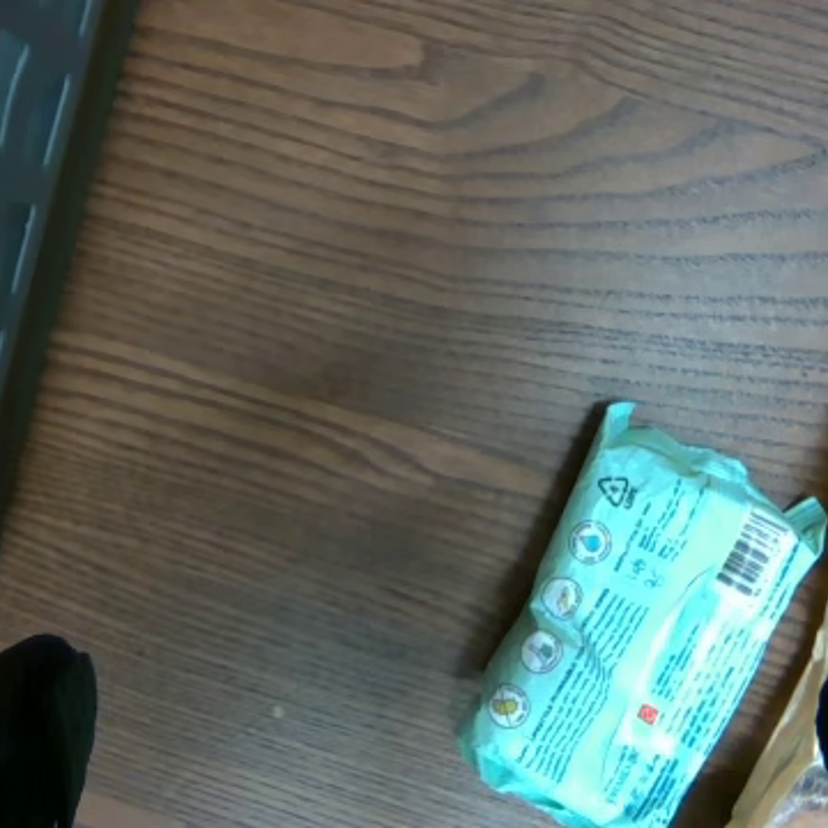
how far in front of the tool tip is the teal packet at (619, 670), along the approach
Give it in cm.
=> 10.0
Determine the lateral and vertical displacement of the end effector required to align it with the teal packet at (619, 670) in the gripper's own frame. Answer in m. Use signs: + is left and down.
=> [-0.053, 0.098]
